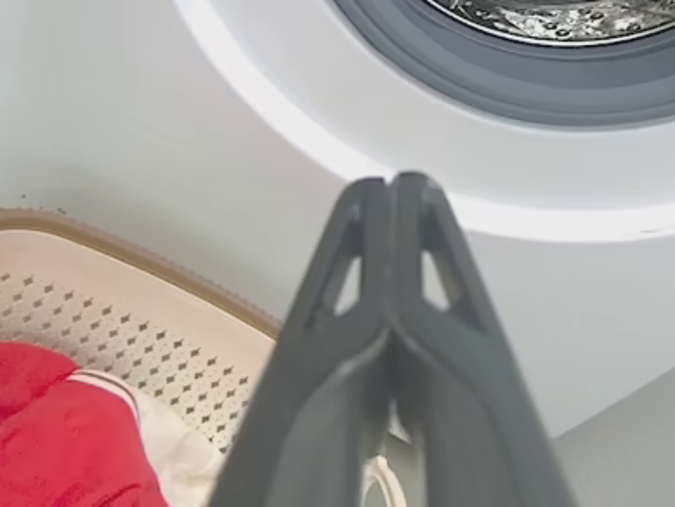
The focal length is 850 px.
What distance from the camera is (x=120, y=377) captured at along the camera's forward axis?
579mm

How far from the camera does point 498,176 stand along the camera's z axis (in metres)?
0.553

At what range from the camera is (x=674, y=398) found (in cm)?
107.4

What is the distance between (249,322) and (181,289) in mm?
48

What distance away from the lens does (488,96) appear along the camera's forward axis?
0.518 metres

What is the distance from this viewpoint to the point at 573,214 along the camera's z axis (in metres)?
0.561

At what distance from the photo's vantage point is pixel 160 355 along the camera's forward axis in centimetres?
57.7

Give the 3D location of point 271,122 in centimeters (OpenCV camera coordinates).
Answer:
(-4.2, -8.3, 53.4)

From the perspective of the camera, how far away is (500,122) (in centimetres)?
52.7

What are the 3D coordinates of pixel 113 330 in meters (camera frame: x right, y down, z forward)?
(-0.143, 0.048, 0.565)

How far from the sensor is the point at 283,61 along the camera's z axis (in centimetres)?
52.3

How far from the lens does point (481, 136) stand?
53.6 centimetres

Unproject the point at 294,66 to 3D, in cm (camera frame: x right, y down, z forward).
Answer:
(-2.8, -11.6, 52.5)

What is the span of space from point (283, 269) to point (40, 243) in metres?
0.170
